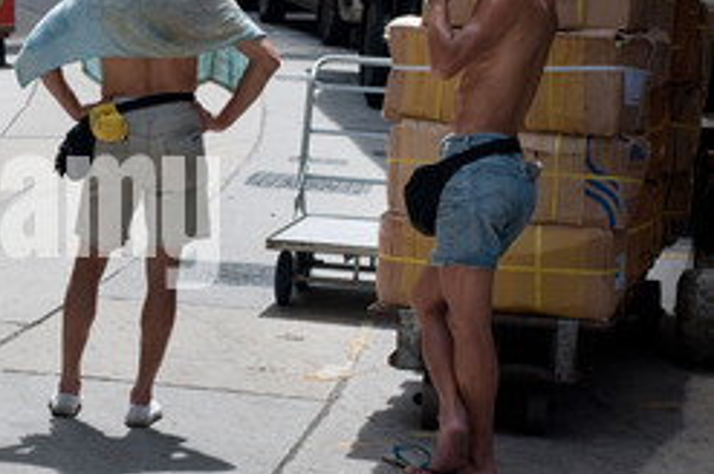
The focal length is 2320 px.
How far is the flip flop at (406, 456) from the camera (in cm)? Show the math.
Edge pixels: (381, 457), (430, 459)
Physical size ≈ 15.9 cm
Apparent size = √((430 − 381)² + (459 − 457)²) = 49 px
Depth = focal length × physical size ÷ apparent size = 2320 × 15.9 ÷ 49 = 752.8 cm
